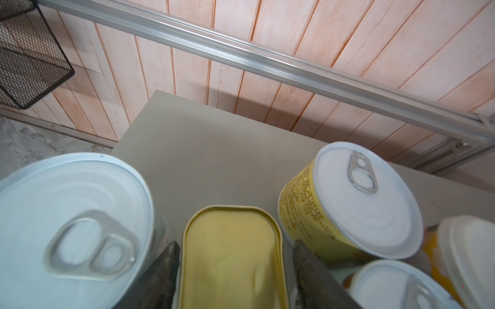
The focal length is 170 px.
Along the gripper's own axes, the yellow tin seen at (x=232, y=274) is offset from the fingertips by 0 mm left, 3 mm down and 10 mm back.
